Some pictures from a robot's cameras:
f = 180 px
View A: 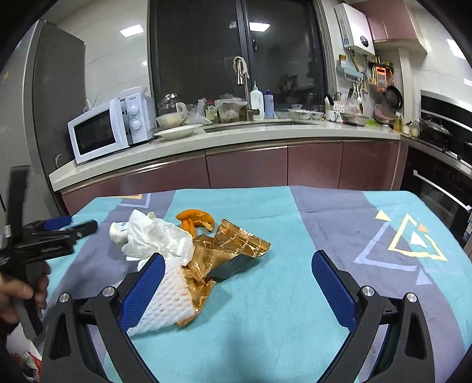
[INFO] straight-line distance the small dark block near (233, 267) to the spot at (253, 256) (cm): 3
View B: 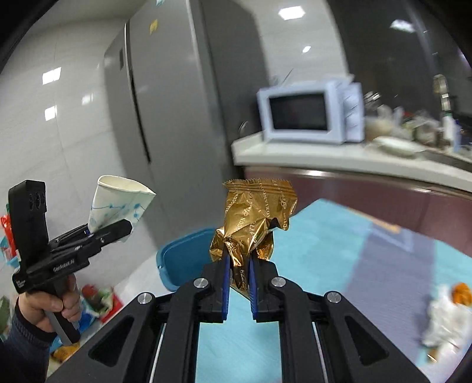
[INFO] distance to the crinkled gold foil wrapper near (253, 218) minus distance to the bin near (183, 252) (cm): -40
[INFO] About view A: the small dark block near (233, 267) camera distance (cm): 20
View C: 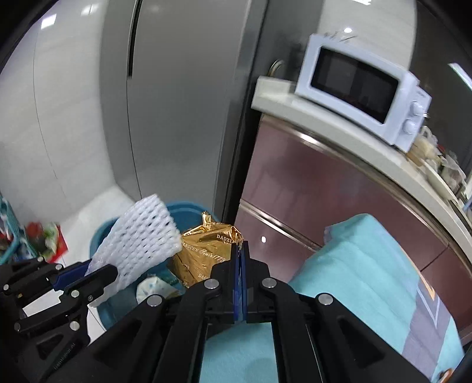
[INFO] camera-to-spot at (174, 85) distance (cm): 45
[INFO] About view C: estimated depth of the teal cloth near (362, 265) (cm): 19
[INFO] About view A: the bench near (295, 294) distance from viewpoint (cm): 18
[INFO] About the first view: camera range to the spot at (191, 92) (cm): 109
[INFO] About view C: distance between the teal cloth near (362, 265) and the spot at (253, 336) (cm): 17
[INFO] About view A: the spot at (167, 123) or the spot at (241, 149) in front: spot at (241, 149)
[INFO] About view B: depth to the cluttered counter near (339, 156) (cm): 50
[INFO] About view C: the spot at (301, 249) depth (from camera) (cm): 62
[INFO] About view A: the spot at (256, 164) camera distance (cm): 72
